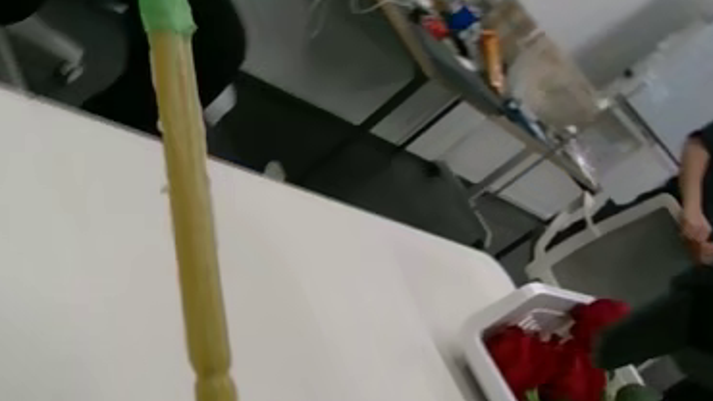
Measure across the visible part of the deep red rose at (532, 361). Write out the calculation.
Real size ≈ 7.1 cm
Endpoints: (512, 327), (545, 383)
Size in pixels = √((545 - 512)² + (383 - 327)²) = 65 px
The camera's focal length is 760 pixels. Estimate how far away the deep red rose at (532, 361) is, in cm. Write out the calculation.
Depth = focal length × real size / size in pixels = 760 × 7.1 / 65 = 83.0 cm
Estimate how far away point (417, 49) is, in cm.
200.2
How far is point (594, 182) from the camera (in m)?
3.114
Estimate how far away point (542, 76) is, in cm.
284.2
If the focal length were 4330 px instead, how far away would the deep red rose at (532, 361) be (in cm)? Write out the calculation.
Depth = focal length × real size / size in pixels = 4330 × 7.1 / 65 = 473.0 cm
